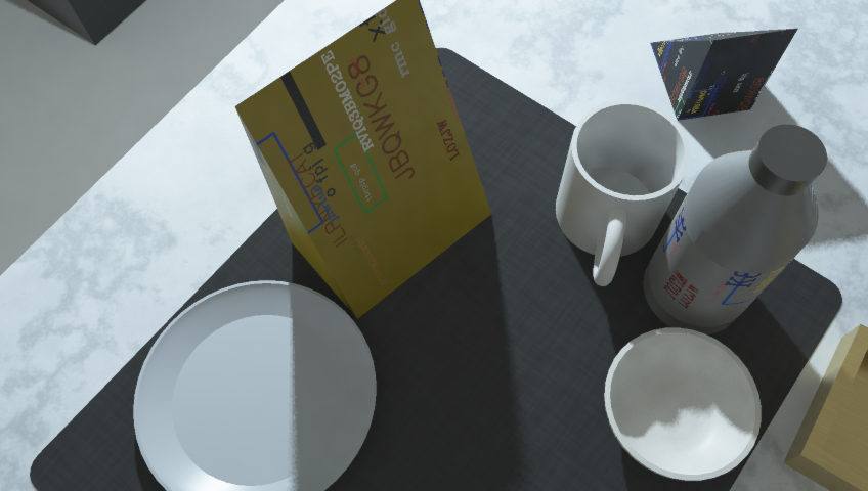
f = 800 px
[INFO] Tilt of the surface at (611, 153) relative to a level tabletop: 90°
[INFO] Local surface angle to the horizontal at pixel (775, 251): 60°
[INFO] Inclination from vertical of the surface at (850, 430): 90°
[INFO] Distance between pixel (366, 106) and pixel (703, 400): 25.8 cm
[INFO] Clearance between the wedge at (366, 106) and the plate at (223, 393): 0.5 cm
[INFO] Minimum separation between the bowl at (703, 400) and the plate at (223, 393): 13.0 cm
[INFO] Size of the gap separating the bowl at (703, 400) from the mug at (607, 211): 3.4 cm
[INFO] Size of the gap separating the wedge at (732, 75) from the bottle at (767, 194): 9.5 cm
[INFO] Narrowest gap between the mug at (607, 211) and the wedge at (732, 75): 5.6 cm
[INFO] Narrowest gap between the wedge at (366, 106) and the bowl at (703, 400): 12.7 cm
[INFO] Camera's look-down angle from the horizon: 65°
